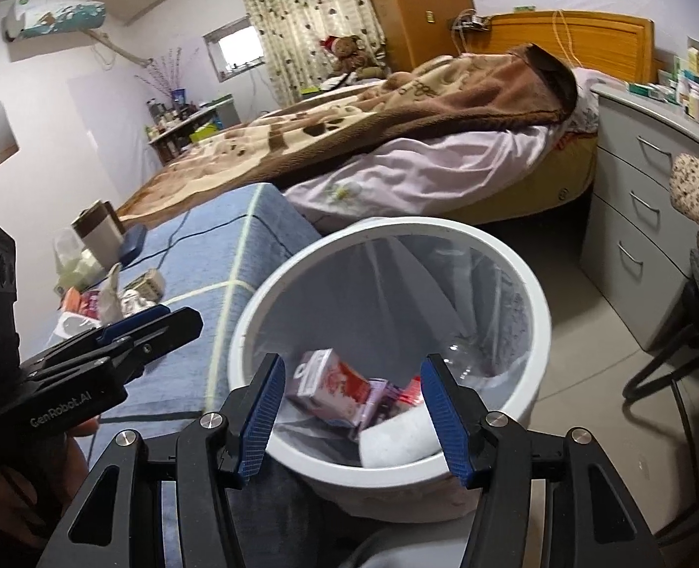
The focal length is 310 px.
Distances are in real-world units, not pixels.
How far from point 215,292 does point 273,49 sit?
8.860 ft

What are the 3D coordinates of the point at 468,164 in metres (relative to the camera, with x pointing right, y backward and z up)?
(0.248, -0.570, 0.251)

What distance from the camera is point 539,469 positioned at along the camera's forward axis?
61 millimetres

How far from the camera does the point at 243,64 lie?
214.9 centimetres

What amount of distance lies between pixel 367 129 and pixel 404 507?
66.0 centimetres

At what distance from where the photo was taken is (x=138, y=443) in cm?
6.0

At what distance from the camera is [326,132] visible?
89.1cm

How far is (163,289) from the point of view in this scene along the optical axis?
0.347 m

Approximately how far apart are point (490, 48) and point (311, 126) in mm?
1302

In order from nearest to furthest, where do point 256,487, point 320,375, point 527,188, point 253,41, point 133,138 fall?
point 256,487, point 320,375, point 527,188, point 133,138, point 253,41

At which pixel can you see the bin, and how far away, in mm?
(529, 283), 194 mm

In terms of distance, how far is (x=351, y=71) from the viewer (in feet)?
6.926

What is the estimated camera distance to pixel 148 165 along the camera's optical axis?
2.025 metres

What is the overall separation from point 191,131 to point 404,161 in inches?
97.48

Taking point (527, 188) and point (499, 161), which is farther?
point (527, 188)

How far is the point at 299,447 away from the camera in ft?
0.625

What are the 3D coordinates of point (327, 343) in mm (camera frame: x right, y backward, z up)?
(-23, -317, -62)

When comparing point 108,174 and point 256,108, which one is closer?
point 108,174
